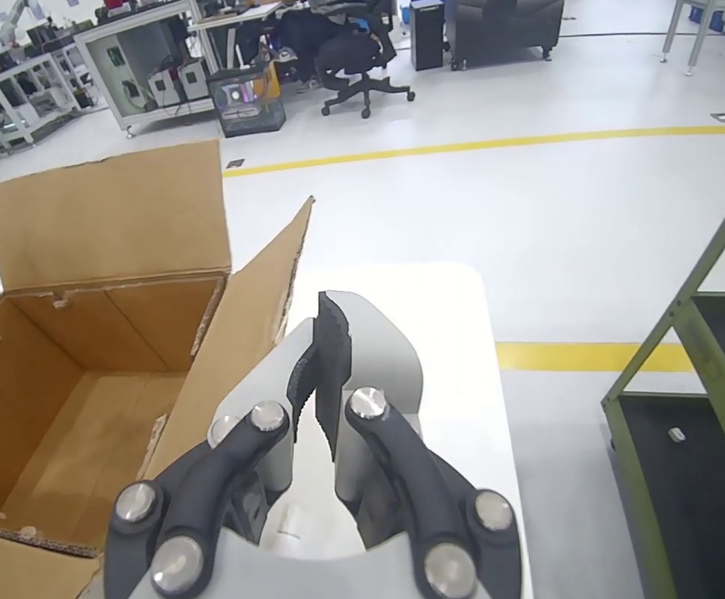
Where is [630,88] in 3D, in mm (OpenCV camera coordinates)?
(1692, -1331, 2381)

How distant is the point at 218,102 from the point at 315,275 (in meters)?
2.717

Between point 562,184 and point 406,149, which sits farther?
point 406,149

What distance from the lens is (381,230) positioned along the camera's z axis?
5.441ft

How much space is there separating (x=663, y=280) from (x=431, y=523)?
1.568 m

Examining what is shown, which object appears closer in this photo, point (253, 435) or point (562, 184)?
point (253, 435)

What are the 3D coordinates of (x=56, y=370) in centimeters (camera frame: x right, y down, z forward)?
(-40.3, 9.2, 42.0)

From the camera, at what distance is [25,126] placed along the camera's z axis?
11.575 ft

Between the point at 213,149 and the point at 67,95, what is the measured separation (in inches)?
218.26

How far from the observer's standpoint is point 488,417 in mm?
369

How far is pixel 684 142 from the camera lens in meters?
1.860

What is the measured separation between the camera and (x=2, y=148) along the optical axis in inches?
140.61

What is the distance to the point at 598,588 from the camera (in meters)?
0.707

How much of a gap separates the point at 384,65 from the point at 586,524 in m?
2.829

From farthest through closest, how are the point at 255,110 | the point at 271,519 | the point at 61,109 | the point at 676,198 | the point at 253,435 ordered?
the point at 61,109
the point at 255,110
the point at 676,198
the point at 271,519
the point at 253,435

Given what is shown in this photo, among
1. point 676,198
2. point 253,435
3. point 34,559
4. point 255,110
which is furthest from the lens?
point 255,110

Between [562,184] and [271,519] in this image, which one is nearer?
[271,519]

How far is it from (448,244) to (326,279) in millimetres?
1085

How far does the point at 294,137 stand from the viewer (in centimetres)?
254.2

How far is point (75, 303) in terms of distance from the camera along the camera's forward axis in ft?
1.191

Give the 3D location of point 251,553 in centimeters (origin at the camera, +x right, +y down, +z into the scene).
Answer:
(-1.9, 4.3, 5.6)

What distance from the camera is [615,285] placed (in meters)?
1.277

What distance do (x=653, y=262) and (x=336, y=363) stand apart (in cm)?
160.1
